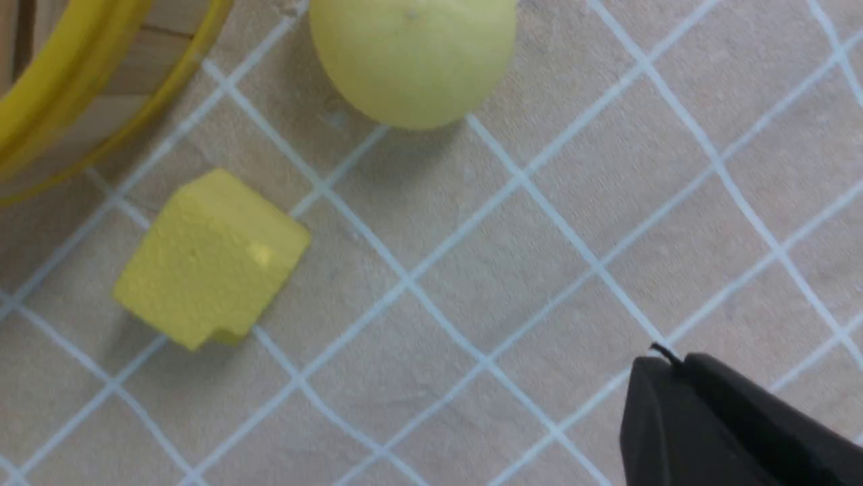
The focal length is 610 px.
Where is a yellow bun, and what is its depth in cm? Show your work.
Location: (412, 61)
Opposite edges: (321, 65), (508, 65)
Size in pixels = 508 − 321 = 187 px
Physical size ≈ 5.1 cm
Distance from the camera = focal length × physical size ÷ size in pixels = 610 × 5.1 ÷ 187 = 16.6 cm
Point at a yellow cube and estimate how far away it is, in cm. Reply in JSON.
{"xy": [210, 266], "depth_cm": 16.1}
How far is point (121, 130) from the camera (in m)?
0.18
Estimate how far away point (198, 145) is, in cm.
19.2
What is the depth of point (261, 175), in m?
0.20
